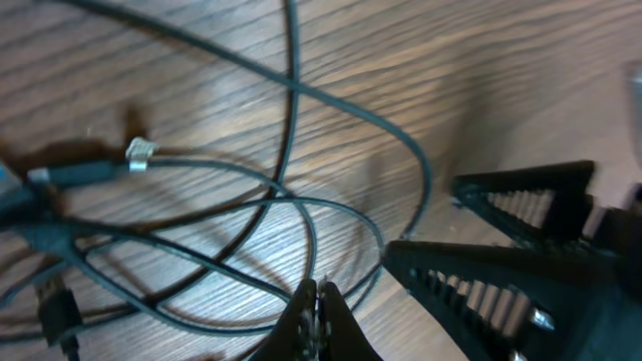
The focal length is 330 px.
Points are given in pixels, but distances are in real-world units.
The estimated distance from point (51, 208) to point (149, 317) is 3 inches.
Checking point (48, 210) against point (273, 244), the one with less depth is point (48, 210).
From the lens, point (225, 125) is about 6 inches away.
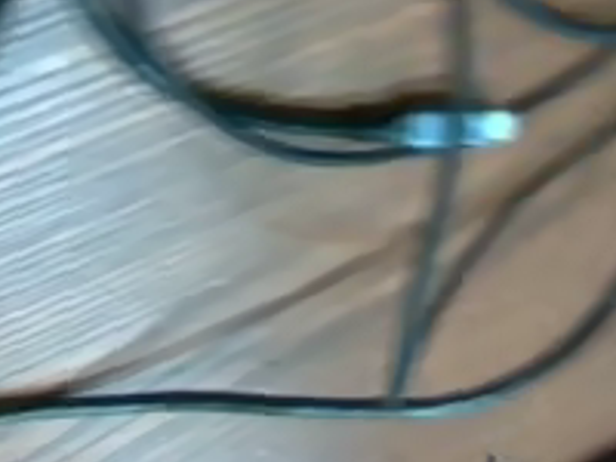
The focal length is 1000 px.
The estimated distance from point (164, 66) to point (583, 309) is 8 inches.
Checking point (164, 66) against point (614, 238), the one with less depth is point (164, 66).
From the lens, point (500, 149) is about 10 inches away.
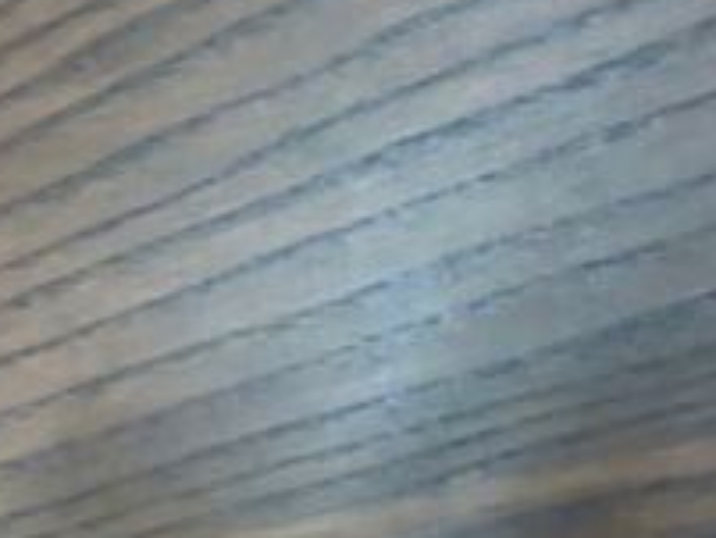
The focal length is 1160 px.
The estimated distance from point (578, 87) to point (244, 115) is 2 inches.
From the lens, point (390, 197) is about 7 inches away.
